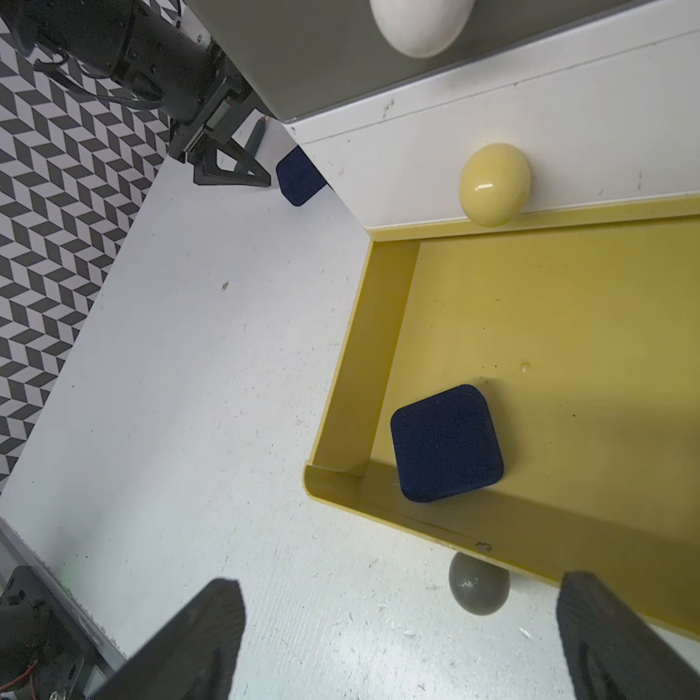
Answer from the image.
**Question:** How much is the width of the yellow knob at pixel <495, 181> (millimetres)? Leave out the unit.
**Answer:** 27

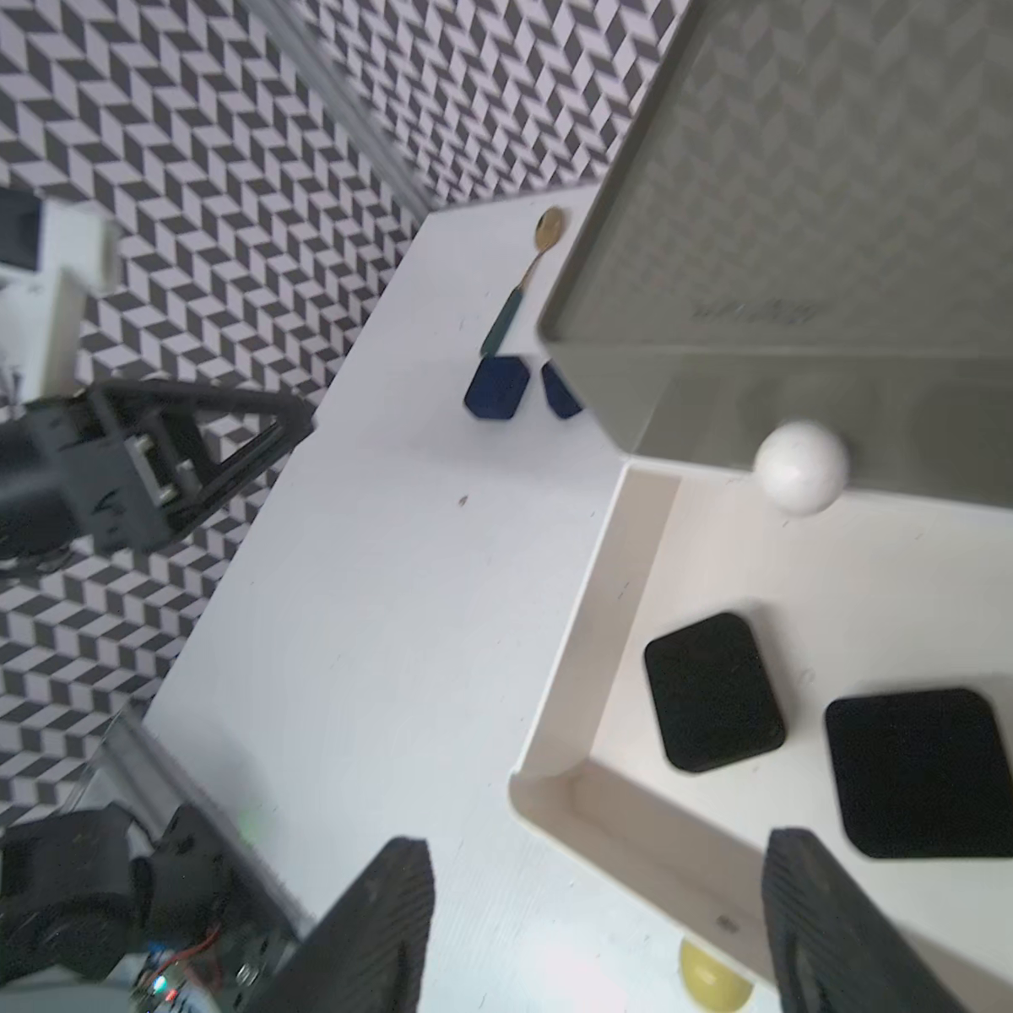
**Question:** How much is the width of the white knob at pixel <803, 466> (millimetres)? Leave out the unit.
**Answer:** 27

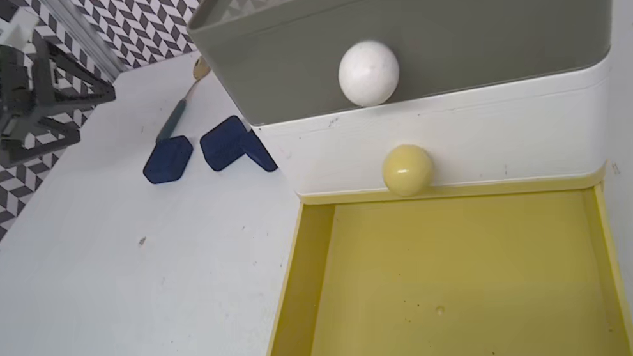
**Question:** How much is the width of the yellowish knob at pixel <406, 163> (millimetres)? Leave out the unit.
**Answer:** 28

